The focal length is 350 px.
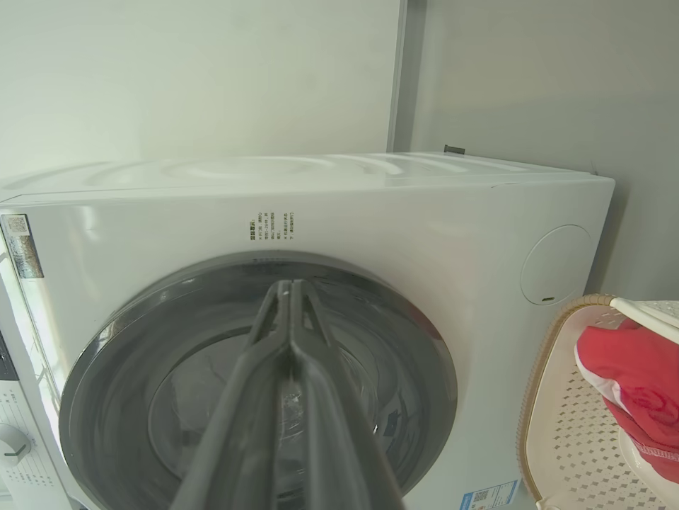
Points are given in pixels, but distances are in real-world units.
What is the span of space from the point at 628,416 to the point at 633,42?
1.500 feet

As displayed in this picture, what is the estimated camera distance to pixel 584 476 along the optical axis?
46.5 centimetres

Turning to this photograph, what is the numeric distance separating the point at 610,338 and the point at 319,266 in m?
0.311

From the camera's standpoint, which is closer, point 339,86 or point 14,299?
point 14,299

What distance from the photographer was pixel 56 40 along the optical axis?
2.690 feet

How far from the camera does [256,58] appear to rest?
931 millimetres

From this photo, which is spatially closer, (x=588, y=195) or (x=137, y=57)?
(x=588, y=195)

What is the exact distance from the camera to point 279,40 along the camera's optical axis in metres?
0.932

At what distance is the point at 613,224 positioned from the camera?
513 millimetres

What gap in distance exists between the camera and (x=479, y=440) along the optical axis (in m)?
0.561

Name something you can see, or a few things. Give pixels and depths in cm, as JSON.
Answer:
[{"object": "basket", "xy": [561, 397], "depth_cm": 46.5}]

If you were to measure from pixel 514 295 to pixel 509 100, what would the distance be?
417 mm

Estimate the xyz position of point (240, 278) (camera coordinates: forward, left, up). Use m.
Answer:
(0.356, 0.103, -0.023)

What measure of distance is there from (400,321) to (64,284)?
1.241 feet

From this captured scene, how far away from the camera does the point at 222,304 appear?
0.369 metres

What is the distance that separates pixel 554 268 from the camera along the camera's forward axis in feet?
1.630

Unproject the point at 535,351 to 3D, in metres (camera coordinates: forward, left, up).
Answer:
(0.532, -0.287, -0.143)

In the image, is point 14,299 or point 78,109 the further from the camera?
point 78,109
